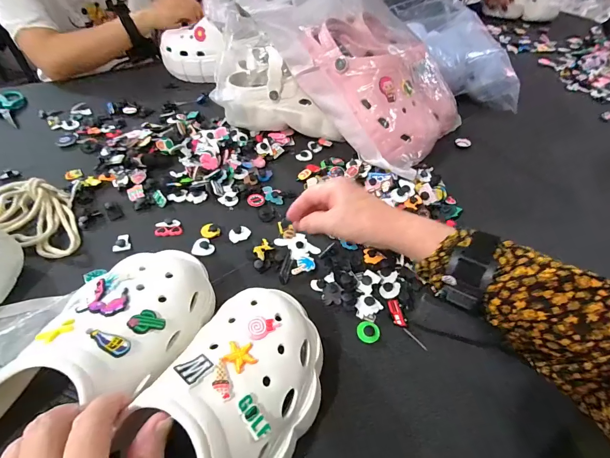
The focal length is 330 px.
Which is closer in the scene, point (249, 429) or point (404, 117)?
point (249, 429)

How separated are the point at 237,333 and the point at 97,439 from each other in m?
0.111

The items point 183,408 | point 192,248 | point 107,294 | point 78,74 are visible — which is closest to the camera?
point 183,408

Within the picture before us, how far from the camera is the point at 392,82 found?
1.574ft

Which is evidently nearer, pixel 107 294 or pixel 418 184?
pixel 107 294

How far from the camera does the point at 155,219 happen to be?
1.527 feet

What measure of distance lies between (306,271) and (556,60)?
1.015 m

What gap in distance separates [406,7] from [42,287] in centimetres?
99.0

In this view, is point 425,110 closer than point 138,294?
No

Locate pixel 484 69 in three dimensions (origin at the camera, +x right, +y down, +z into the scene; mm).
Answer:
(363, -323, 675)

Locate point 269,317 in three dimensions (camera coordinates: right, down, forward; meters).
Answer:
(-0.030, 0.075, 0.282)

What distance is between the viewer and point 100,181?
1.663ft

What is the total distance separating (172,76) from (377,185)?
57.6cm

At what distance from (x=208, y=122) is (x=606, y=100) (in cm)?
89.1

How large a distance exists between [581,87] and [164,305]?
1.032 m

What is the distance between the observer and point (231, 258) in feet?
1.384

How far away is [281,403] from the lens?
25.2 centimetres

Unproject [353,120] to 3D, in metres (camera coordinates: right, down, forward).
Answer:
(0.073, -0.162, 0.498)

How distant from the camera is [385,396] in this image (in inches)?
12.63

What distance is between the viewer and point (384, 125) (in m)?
0.487

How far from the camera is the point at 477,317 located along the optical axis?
11.66 inches

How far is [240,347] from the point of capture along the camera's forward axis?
26.0cm

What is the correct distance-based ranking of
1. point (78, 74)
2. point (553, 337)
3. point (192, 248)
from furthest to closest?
point (78, 74), point (192, 248), point (553, 337)
